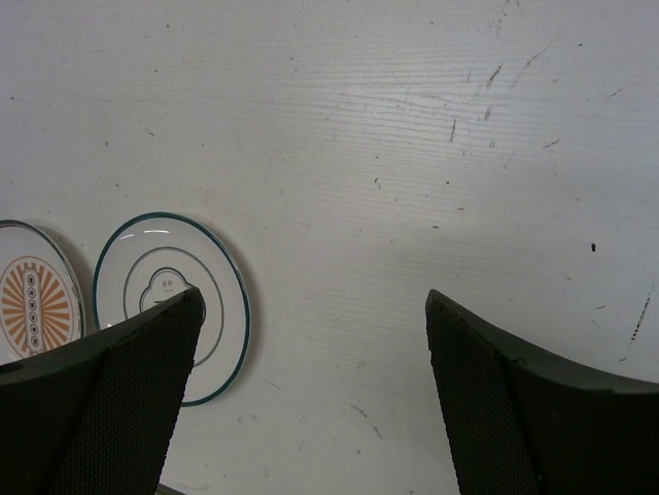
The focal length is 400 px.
Tell me how far into the scene the white plate at (154, 258) sits, measured from the camera. Roughly is fine.
393 mm.
Tell me how far into the scene the spot at pixel (130, 475) sits, measured from the camera. Roughly is fine.
96 mm.
Tell me how far into the scene the spot at pixel (543, 367) sits, measured from the camera. Roughly is fine.
79 mm.
Tell me how far into the scene the spot at pixel (553, 282) sits, measured from the camera. Roughly is fine.
276 mm.
Tell me how far into the scene the spot at pixel (143, 62) sits, measured from the camera. Roughly is fine.
376 mm.
Tell me how far into the scene the spot at pixel (467, 135) sits, measured from the camera. Roughly is fine.
286 mm.
